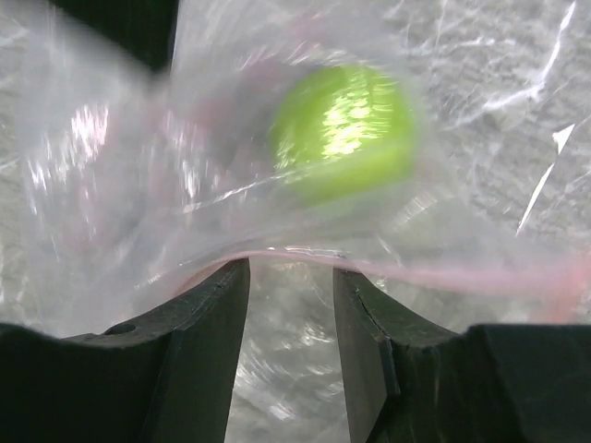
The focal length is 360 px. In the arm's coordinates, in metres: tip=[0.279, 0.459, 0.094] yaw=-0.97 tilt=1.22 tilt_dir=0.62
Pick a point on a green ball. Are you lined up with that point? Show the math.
Green ball: at (343, 133)
Where the gripper would land, going straight down: (300, 292)
Error right in the image ≈ 0.026 m
Error up in the image ≈ 0.088 m
Image right, in the arm's axes = (cos(yaw), sin(yaw)) = (cos(-0.97), sin(-0.97)) = (0.565, -0.825)
Image up, in the arm's axes = (-sin(yaw), cos(yaw)) = (0.825, 0.565)
Move = error right × image right + error up × image up = 0.026 × (0.565, -0.825) + 0.088 × (0.825, 0.565) = (0.087, 0.028) m
Goal = tip + move = (0.279, 0.459) + (0.087, 0.028) = (0.366, 0.487) m
Distance to move = √(0.087² + 0.028²) = 0.091 m
Lined up (within 0.02 m)? 0.091 ≥ 0.02, so no
